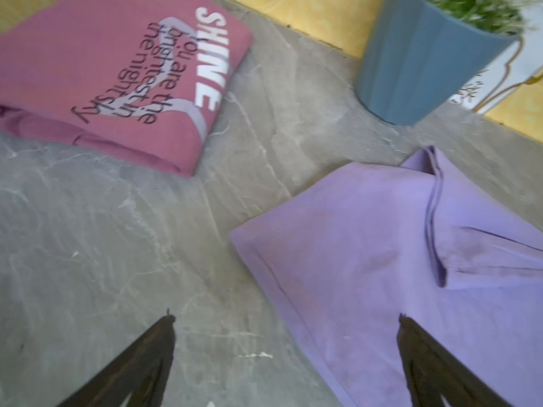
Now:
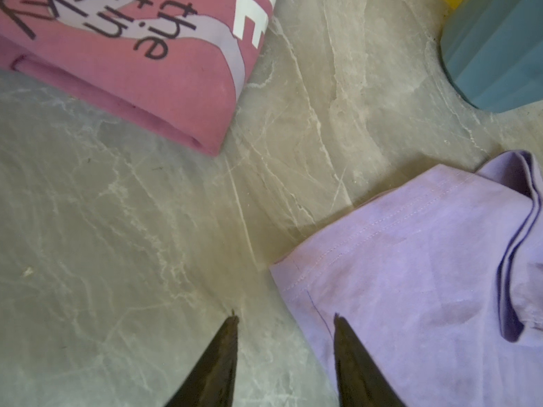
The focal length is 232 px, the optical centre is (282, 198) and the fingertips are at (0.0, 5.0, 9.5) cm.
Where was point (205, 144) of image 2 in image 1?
[180, 167]
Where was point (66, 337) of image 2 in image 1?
[95, 291]
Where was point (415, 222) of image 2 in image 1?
[340, 198]
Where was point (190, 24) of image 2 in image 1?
[168, 103]
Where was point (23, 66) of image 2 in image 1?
[79, 141]
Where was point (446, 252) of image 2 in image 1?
[368, 218]
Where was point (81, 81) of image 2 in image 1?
[109, 142]
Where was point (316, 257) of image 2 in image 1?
[263, 228]
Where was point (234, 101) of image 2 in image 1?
[200, 142]
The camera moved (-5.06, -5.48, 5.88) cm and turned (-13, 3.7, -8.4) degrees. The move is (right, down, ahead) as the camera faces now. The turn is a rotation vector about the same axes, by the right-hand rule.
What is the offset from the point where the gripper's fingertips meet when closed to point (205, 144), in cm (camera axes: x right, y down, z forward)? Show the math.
Same point in image 1: (180, 167)
Lens distortion: small
Without the rotation = (180, 167) rotated by (13, -3.7, 8.4) degrees = (164, 91)
Disparity in y = 91 - 144 = -53 px
Pixels from centre = 91 - 198 = -107 px
Depth = (focal length × move down - pixels from centre × move ahead) / disparity = (232 × (-5.48) - (-107) × 5.88) / (-53) = (-1271.36 - (-629.16)) / (-53) = -642.2 / (-53) = 12.1 cm
Right of the camera = (x - centre x) × depth / focal length = (205 - 282) × 12.1 / 232 = -4.0 cm
Down from the camera = (y - centre y) × depth / focal length = (144 - 198) × 12.1 / 232 = -2.8 cm
From the fingertips = (right, down, depth) - fingertips = (-4.0, -2.8, 12.1) - (0.0, 5.0, 9.5) = (-4.0, -7.8, 2.6) cm
Would closing now pinch that exact spot? no
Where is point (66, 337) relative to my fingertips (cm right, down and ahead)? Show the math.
Same point in image 1: (95, 291)
Lens distortion: small
Without the rotation = (95, 291) rotated by (13, -3.7, 8.4) degrees = (71, 209)
Disparity in y = 209 - 337 = -128 px
Pixels from centre = 209 - 198 = 11 px
Depth = (focal length × move down - pixels from centre × move ahead) / disparity = (232 × (-5.48) - 11 × 5.88) / (-128) = (-1271.36 - 64.68) / (-128) = -1336.04 / (-128) = 10.4 cm
Right of the camera ≈ -9.7 cm
Down from the camera ≈ 5.8 cm
From the fingertips = (right, down, depth) - fingertips = (-9.7, 5.8, 10.4) - (0.0, 5.0, 9.5) = (-9.7, 0.8, 0.9) cm
Would closing now pinch that exact spot? no
